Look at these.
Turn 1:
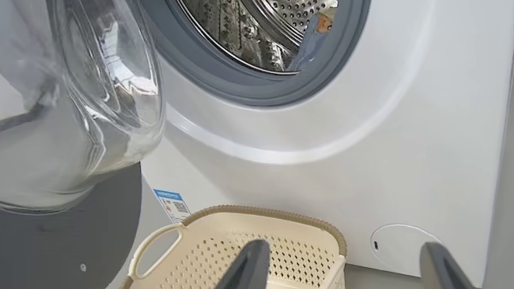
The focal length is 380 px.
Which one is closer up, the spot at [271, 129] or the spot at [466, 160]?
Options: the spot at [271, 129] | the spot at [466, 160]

the spot at [466, 160]

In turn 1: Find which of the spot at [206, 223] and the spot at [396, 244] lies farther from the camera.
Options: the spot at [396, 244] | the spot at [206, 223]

the spot at [206, 223]

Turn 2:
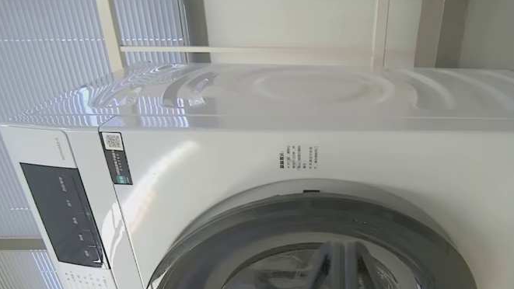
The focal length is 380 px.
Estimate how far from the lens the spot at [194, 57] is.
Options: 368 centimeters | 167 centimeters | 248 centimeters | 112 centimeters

112 centimeters

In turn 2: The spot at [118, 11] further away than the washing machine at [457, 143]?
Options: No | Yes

Yes

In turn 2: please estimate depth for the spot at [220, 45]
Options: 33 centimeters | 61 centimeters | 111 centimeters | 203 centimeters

111 centimeters

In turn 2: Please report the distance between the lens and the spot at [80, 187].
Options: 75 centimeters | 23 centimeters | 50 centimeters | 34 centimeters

50 centimeters

